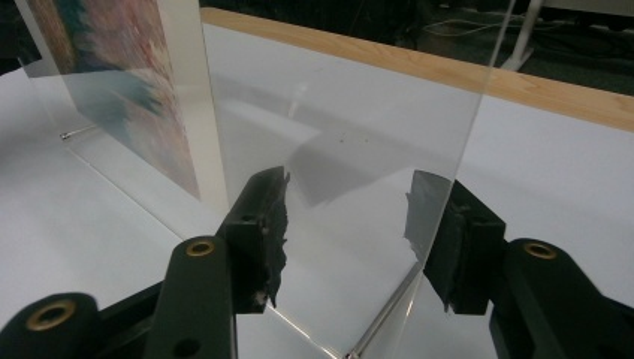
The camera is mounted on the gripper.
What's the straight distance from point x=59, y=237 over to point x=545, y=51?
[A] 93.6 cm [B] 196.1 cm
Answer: B
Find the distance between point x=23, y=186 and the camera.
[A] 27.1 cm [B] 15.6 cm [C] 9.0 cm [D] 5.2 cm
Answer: A
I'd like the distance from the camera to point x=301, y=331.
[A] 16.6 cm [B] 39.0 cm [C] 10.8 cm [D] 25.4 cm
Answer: A
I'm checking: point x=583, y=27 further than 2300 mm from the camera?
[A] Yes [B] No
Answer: B
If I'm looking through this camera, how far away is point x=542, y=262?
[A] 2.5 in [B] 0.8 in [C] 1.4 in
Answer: A
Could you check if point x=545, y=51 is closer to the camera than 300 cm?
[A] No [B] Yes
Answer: B
